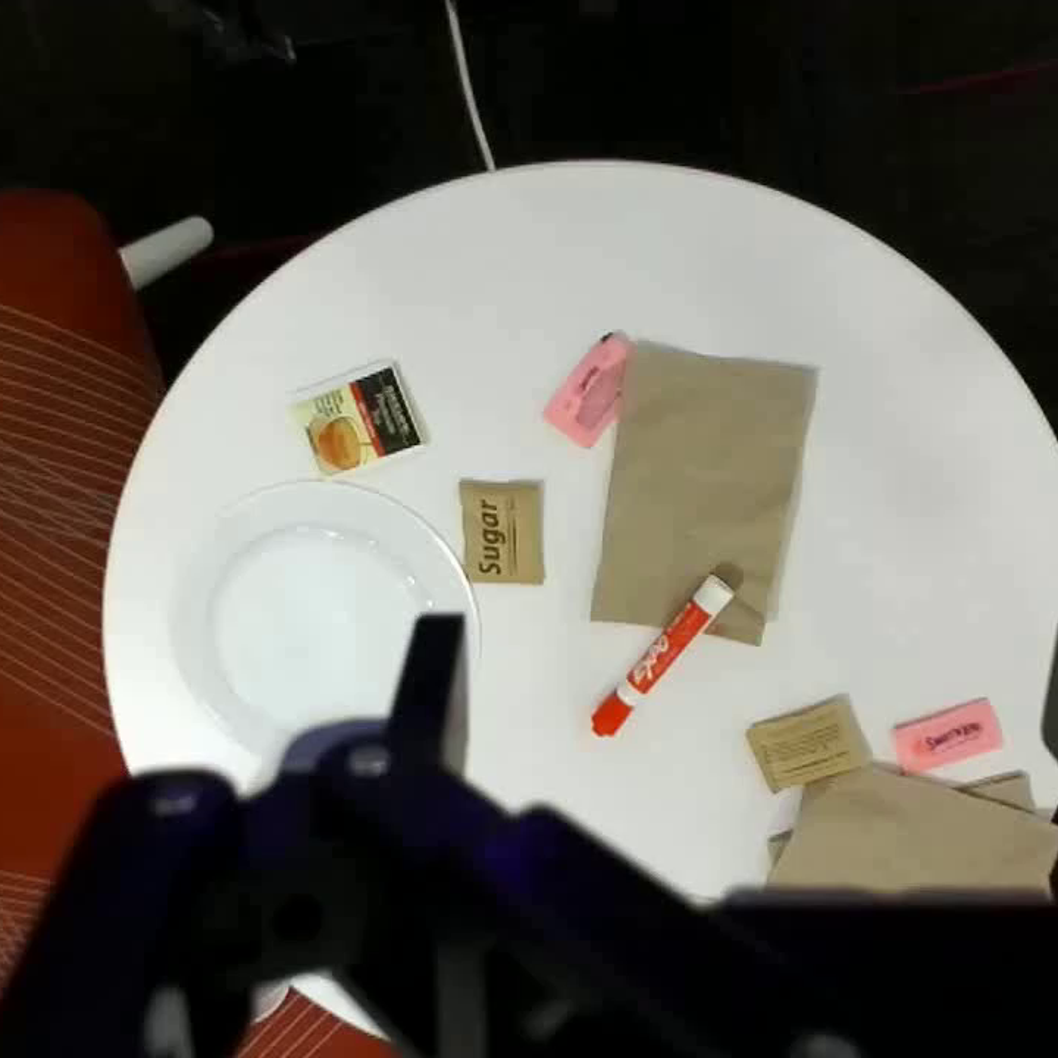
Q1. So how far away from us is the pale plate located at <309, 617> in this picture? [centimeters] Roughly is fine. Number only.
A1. 65

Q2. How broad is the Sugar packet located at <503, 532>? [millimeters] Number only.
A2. 47

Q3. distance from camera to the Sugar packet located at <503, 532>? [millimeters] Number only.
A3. 633

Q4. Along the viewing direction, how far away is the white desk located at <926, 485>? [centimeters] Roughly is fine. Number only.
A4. 62

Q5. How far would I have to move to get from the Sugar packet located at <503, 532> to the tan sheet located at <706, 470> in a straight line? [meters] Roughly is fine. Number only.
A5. 0.12

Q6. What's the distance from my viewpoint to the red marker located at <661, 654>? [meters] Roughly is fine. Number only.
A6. 0.64

